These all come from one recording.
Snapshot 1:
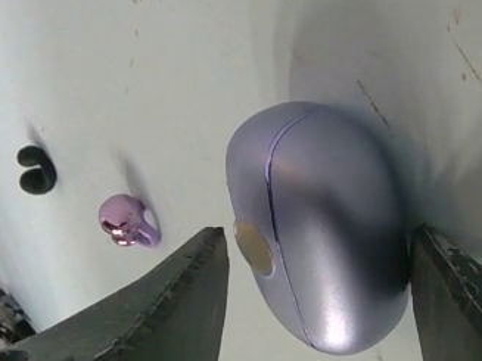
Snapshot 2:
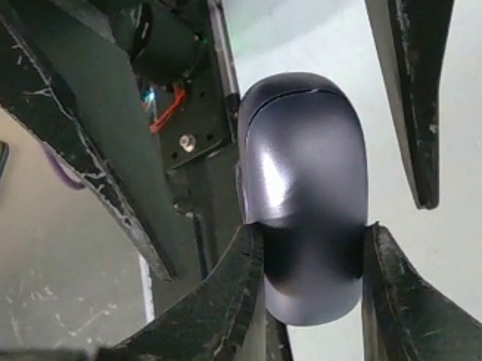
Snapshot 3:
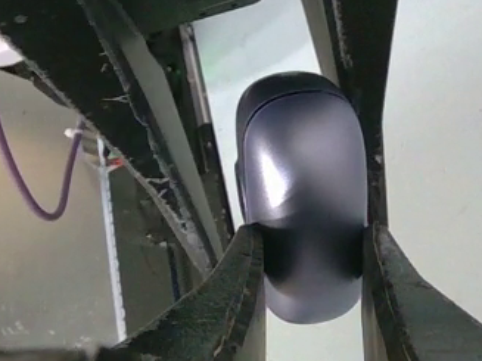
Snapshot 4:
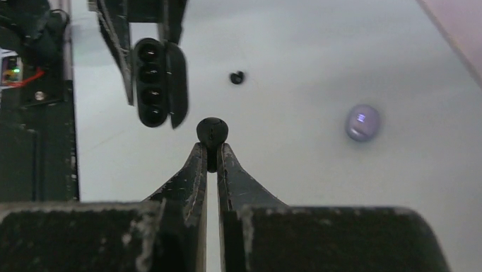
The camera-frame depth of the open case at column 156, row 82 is 224 mm.
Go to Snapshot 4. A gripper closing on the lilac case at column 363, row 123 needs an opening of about 51 mm.
